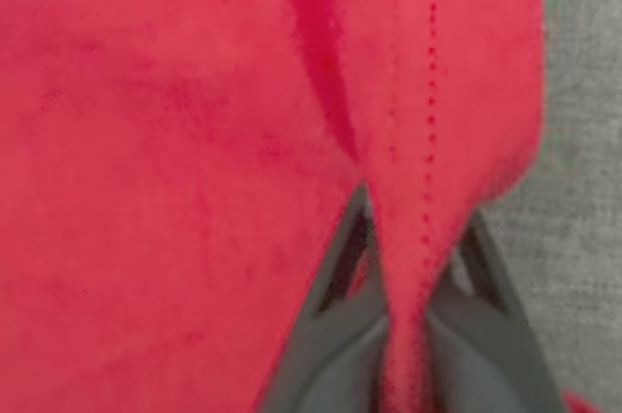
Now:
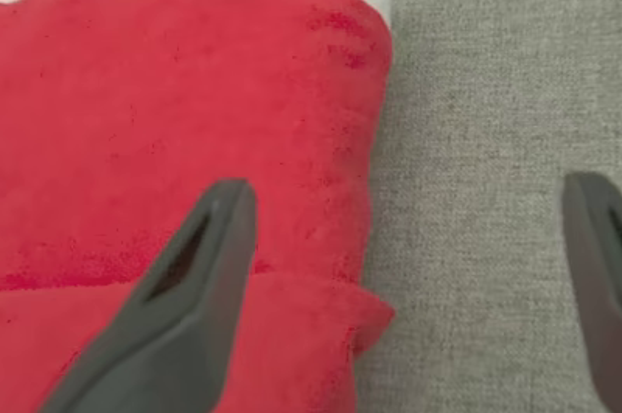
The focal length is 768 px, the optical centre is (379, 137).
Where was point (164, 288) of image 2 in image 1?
on the gripper
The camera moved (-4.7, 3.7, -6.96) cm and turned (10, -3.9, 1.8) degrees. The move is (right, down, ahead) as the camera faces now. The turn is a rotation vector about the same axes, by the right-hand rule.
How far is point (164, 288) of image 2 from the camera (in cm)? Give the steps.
Same point in image 1: it moves with the camera, so can't triangulate
Estimated depth ≈ 8.8 cm
